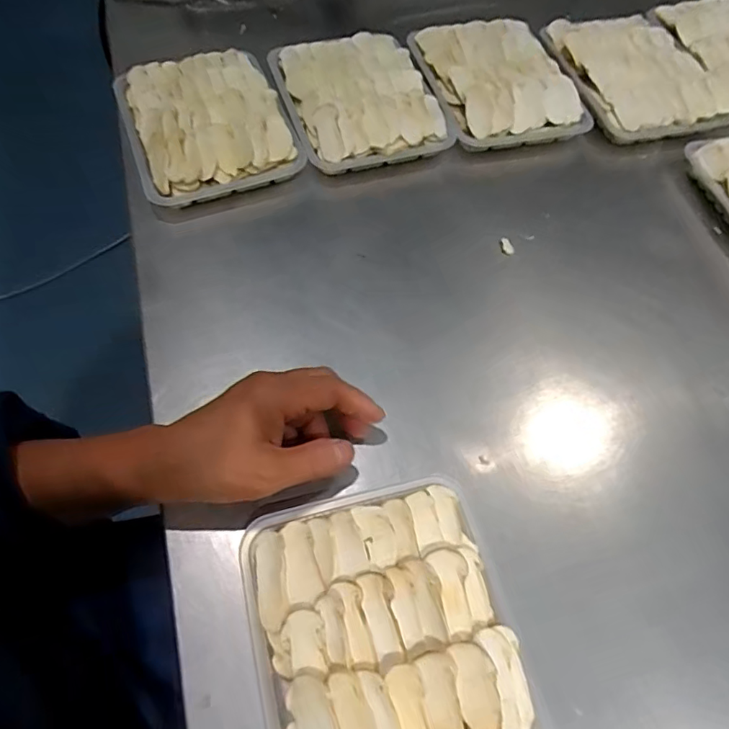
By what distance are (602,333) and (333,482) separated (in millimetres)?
283

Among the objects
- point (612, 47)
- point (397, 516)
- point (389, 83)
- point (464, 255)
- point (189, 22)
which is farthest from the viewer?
point (189, 22)

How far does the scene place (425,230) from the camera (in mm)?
436

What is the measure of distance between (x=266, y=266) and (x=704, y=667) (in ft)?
1.759

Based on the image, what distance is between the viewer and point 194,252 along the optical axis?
41.7 centimetres

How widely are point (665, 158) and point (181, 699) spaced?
0.617m

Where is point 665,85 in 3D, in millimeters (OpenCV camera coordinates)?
(291, -271, 510)

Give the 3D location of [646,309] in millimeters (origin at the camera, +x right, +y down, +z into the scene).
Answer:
(238, -46, 446)

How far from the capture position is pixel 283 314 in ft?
1.256

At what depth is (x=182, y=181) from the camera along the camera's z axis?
0.415 m

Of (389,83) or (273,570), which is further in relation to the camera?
(389,83)

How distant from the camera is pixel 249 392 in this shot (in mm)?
291

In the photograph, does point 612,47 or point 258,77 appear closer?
point 258,77

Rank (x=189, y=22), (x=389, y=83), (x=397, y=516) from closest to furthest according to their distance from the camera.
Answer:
(x=397, y=516) → (x=389, y=83) → (x=189, y=22)

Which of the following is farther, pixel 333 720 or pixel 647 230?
pixel 647 230

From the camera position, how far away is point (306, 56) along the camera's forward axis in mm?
501

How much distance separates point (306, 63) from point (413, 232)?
0.696ft

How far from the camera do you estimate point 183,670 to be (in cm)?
38.0

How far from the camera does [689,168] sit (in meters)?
0.494

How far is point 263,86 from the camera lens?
0.465m

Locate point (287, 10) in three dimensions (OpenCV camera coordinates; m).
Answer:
(-0.088, -0.404, 0.589)

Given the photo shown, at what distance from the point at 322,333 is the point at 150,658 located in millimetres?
259

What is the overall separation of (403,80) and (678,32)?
32.6 cm
